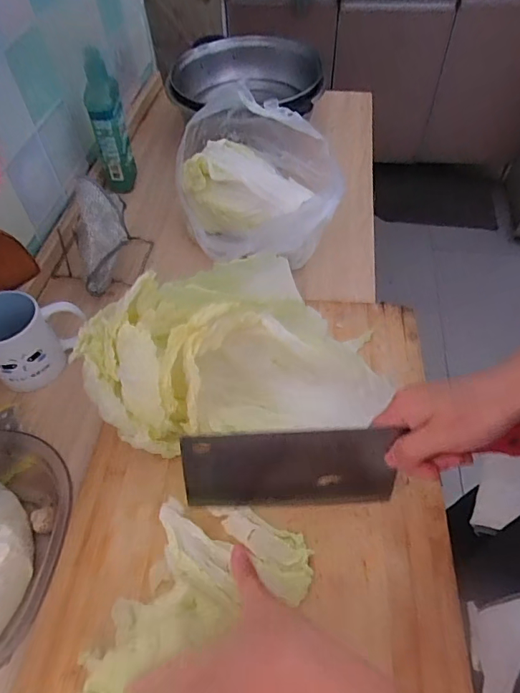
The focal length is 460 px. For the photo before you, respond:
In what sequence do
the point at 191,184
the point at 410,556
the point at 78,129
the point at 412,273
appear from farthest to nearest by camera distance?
the point at 412,273 > the point at 78,129 > the point at 191,184 > the point at 410,556

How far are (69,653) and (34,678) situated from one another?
0.100ft

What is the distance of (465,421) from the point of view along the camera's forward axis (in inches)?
11.80

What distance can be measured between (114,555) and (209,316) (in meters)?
0.238

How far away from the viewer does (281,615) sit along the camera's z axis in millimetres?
316

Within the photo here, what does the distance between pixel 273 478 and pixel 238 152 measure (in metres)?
0.509

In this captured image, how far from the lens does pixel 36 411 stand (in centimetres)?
53.6

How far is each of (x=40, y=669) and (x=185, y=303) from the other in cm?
33.7

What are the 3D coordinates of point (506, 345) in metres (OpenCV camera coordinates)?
(0.994, -0.004, 1.833)

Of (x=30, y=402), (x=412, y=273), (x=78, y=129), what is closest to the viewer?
(x=30, y=402)

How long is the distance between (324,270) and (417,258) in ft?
3.848

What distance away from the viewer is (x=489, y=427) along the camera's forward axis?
11.65 inches

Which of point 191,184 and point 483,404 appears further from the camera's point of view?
point 191,184

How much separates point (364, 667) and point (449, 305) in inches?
67.62

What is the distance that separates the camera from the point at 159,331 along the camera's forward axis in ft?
1.562

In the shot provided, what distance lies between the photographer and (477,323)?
1.830 m

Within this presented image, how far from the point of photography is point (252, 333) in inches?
17.81

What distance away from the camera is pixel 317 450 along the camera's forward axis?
33.9cm

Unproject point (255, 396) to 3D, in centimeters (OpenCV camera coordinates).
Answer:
(-0.5, 5.3, 47.8)

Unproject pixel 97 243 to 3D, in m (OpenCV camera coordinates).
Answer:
(-0.212, -0.134, 0.592)

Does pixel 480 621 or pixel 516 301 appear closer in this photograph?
pixel 480 621

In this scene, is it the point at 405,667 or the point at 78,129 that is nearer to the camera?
the point at 405,667

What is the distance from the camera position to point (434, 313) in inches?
71.22
